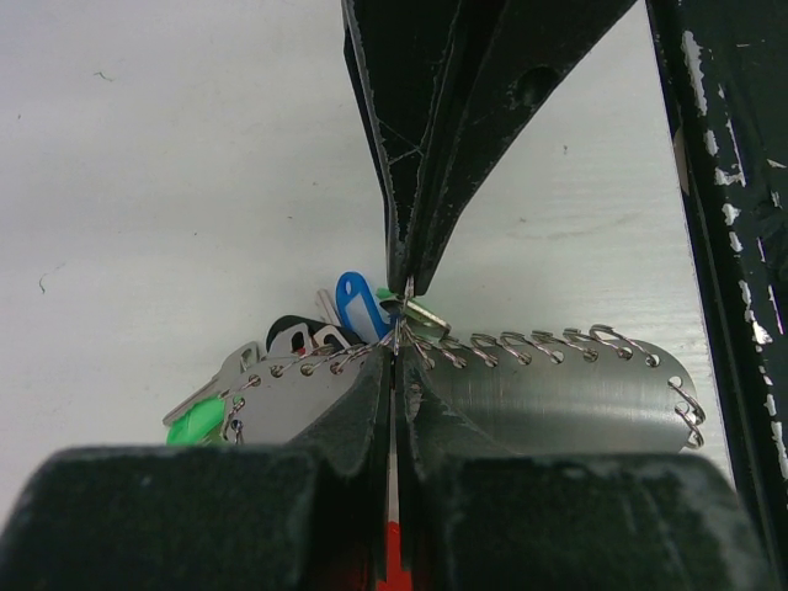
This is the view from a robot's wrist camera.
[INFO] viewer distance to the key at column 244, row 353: 8.2 in
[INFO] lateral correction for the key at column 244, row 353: Left
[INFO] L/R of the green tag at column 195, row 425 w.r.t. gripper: Left
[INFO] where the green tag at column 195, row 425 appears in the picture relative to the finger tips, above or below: Below
